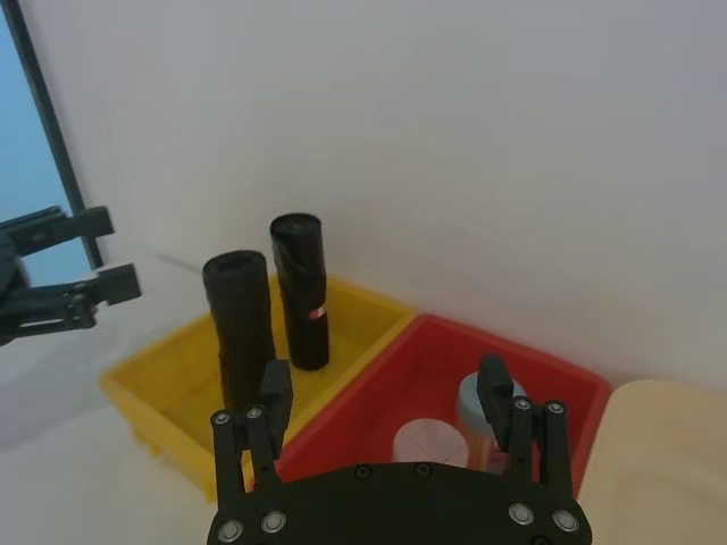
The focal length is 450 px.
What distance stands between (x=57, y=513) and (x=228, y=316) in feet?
0.682

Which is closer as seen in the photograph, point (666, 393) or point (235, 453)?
point (235, 453)

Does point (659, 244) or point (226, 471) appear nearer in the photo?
point (226, 471)

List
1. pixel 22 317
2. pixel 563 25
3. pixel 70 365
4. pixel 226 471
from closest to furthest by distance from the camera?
pixel 226 471
pixel 22 317
pixel 563 25
pixel 70 365

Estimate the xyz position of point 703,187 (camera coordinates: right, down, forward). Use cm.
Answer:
(22.0, -5.5, 28.8)

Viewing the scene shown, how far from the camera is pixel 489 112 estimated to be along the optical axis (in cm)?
34.8

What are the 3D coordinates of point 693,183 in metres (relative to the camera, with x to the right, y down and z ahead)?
(0.215, -0.059, 0.290)

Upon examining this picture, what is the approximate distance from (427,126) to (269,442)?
12.35 inches

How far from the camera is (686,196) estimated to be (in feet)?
0.971

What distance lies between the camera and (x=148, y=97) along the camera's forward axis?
0.568 meters

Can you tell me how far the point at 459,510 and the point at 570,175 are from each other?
11.73 inches

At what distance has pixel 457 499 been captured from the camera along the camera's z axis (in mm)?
103

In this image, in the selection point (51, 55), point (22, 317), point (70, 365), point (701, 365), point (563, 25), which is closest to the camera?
point (22, 317)

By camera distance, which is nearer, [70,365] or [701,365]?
[701,365]

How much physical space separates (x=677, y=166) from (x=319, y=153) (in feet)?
1.017

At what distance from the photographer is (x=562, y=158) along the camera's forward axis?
332 mm

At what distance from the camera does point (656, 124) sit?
0.944 feet

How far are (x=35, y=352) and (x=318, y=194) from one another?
14.46 inches

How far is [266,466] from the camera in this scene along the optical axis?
0.419ft

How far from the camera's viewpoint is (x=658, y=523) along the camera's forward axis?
0.330 metres

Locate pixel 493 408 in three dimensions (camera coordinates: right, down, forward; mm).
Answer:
(44, 46, 152)

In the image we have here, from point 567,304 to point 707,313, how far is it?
97mm

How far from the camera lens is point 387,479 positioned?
0.109m
